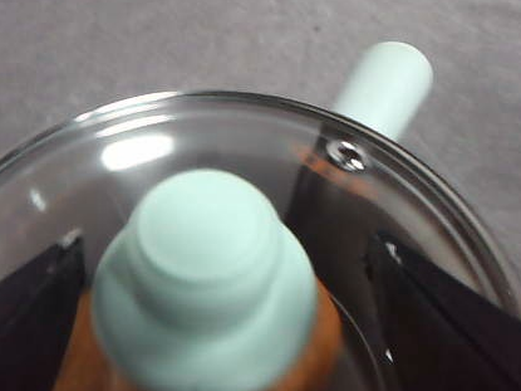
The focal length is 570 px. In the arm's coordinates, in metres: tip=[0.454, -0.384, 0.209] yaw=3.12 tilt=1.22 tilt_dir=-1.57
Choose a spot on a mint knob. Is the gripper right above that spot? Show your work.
Mint knob: pixel (201, 283)
Where the gripper would land: (231, 250)
Error right in the image ≈ -0.005 m
Error up in the image ≈ -0.015 m
Image right, in the arm's axes = (cos(yaw), sin(yaw)) = (cos(3.12), sin(3.12)) = (-1.000, 0.022)
Image up, in the arm's axes = (-sin(yaw), cos(yaw)) = (-0.022, -1.000)
Move = error right · image right + error up · image up = -0.005 · (-1.000, 0.022) + (-0.015) · (-0.022, -1.000) = (0.005, 0.015) m
New position = tip + move = (0.454, -0.384) + (0.005, 0.015) = (0.459, -0.369) m
Length of the move = √(0.005² + 0.015²) = 0.016 m
Lined up (within 0.02 m)? 0.016 < 0.02, so yes
